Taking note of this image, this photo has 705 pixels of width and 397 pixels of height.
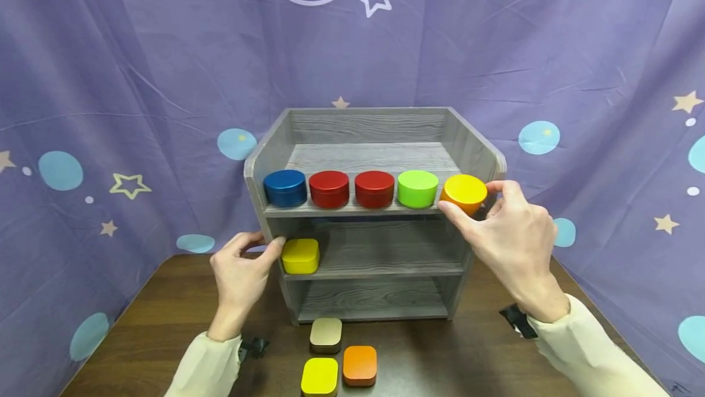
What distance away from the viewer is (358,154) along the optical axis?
53.1 cm

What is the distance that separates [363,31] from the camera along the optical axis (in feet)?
1.60

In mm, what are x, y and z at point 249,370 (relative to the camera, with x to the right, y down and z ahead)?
(-179, 332, 499)

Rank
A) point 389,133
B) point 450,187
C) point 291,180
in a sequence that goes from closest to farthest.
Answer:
point 450,187
point 291,180
point 389,133

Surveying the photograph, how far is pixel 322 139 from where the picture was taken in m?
0.57

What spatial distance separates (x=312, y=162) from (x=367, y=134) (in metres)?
0.14

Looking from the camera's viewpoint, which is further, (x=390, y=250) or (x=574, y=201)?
(x=574, y=201)

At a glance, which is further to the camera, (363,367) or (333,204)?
(363,367)

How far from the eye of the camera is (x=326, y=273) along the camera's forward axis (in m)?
0.47

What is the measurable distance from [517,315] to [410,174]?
0.24 meters

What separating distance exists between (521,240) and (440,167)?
8.85 inches

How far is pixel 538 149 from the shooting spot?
55.0cm

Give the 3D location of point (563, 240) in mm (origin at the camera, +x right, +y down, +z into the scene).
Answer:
(520, 115, 665)

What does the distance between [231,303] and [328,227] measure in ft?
0.80

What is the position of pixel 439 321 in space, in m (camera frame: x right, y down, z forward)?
(0.176, 0.275, 0.558)

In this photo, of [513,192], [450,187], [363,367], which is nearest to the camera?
[513,192]

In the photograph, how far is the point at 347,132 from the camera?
568 millimetres

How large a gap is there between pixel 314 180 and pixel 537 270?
285 millimetres

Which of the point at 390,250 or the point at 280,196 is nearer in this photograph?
the point at 280,196

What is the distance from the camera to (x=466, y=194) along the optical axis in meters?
0.34

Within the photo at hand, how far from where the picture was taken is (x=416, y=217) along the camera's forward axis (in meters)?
0.58

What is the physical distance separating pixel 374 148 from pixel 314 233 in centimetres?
22.2

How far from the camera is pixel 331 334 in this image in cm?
49.7
